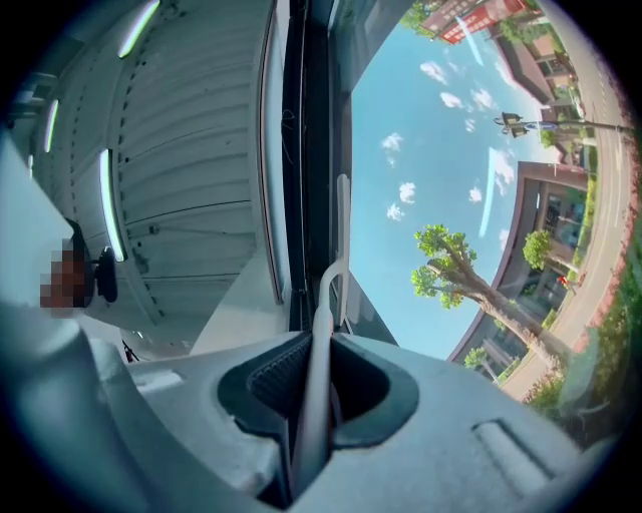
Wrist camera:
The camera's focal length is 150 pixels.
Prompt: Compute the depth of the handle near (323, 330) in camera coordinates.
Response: I'd estimate 10.5 cm.

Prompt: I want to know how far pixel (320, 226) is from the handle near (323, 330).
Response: They're about 26.3 cm apart.

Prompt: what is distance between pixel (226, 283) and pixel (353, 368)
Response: My estimate is 168.2 cm.

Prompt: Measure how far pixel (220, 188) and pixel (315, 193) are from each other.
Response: That's roughly 124.6 cm.

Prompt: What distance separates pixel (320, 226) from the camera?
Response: Maybe 33.8 cm.

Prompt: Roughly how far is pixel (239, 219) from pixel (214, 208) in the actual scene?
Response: Straight line: 25.7 cm.

